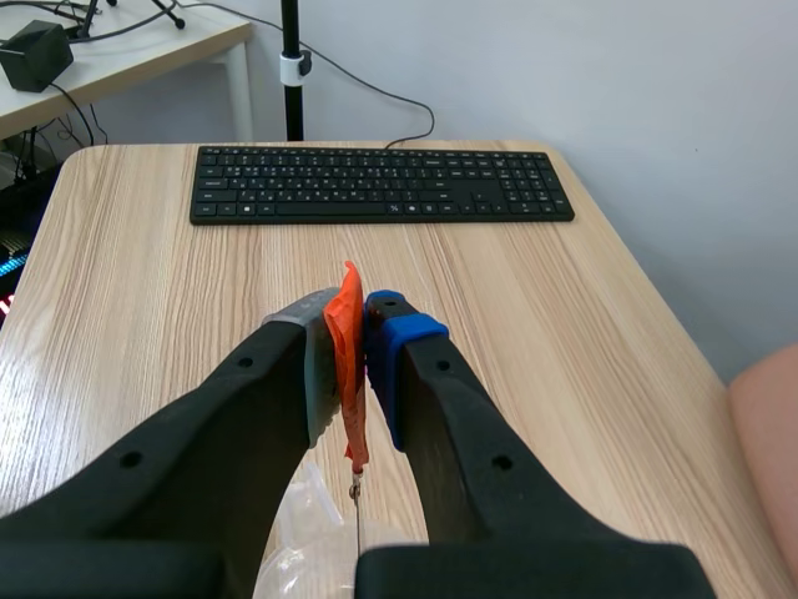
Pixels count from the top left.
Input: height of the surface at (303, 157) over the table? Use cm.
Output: 1.6 cm
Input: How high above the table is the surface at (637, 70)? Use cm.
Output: 12.2 cm
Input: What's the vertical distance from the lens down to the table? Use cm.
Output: 34.5 cm
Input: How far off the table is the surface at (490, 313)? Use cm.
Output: 0.0 cm
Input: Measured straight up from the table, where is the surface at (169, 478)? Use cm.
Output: 28.1 cm
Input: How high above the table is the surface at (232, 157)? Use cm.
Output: 1.7 cm
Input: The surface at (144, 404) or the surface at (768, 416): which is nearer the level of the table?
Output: the surface at (144, 404)
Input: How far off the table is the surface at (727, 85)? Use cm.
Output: 13.8 cm
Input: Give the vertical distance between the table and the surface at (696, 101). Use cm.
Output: 11.3 cm
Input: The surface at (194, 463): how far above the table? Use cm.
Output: 27.7 cm
